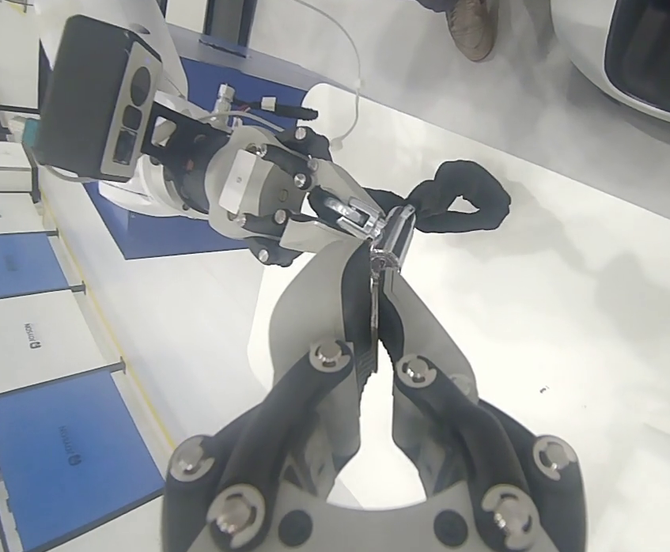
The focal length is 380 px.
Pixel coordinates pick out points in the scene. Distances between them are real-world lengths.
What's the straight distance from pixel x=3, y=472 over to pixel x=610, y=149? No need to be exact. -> 4.0 metres
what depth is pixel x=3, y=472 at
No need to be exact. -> 2.8 metres
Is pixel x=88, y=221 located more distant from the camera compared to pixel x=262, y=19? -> yep
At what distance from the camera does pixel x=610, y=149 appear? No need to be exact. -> 0.8 metres
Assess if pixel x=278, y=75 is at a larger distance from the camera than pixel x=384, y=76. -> nope
